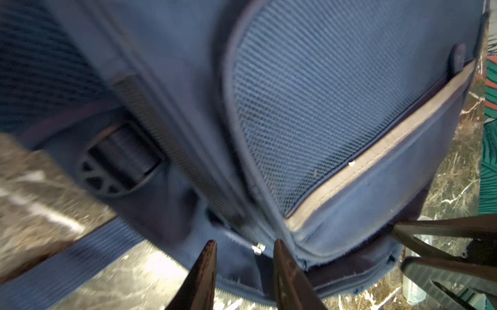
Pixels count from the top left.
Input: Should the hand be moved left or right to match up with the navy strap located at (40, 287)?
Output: I'm going with left.
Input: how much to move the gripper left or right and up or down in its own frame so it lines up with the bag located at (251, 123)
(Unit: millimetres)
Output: It's 4 millimetres right and 63 millimetres up.
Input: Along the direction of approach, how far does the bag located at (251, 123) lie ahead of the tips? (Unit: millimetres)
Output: Around 11 millimetres to go.
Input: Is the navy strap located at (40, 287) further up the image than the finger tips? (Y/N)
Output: N.
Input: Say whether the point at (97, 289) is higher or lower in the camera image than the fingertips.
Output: The point at (97, 289) is lower in the camera image.
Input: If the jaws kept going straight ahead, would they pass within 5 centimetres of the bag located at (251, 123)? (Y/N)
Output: N
